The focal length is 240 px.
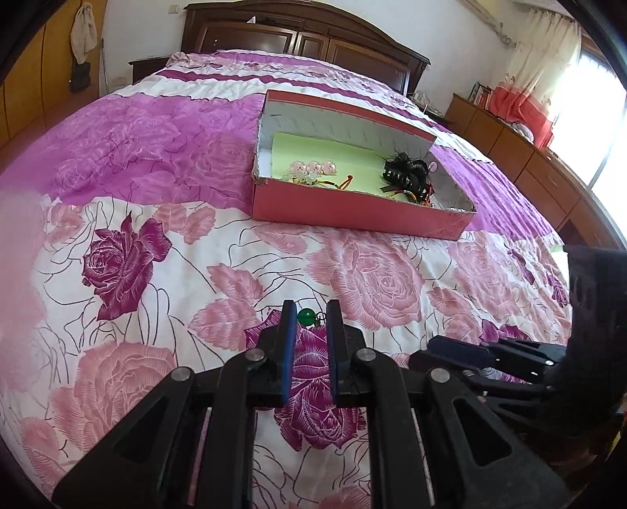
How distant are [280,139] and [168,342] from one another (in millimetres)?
288

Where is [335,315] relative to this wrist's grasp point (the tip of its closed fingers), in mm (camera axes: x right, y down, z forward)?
(11, -6, -27)

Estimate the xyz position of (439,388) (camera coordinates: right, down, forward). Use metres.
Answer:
(0.039, 0.042, 0.056)

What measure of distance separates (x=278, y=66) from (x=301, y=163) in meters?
1.18

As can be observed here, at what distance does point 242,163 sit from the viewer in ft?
0.86

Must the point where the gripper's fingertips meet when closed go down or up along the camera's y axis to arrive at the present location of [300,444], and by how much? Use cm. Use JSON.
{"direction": "down", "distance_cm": 7.3}

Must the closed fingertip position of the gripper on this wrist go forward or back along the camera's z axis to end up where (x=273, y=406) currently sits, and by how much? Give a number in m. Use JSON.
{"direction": "back", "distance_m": 0.066}

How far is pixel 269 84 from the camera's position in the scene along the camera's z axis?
0.60 m

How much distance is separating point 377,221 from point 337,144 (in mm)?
160

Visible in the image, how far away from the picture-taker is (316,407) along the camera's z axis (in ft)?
0.40

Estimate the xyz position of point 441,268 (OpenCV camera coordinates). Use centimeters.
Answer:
(14.4, 2.0, 23.4)

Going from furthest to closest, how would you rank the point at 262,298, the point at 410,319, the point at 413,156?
the point at 413,156, the point at 410,319, the point at 262,298

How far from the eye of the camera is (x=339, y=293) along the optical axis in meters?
0.18

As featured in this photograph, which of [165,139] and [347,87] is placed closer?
[165,139]

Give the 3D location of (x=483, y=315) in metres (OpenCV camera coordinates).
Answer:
(0.184, 0.070, 0.200)

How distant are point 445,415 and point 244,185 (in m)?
0.24

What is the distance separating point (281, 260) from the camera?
0.19m

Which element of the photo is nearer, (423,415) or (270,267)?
(423,415)

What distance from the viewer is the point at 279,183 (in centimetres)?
18.8

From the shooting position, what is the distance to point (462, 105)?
1659 millimetres

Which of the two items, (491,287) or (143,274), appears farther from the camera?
(491,287)

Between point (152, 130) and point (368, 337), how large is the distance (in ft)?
1.21

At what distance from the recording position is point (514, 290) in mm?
237

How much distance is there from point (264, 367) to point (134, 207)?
201 millimetres

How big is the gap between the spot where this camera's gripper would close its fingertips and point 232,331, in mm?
51

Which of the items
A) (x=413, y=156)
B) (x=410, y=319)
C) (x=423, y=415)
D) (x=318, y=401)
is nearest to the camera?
(x=423, y=415)
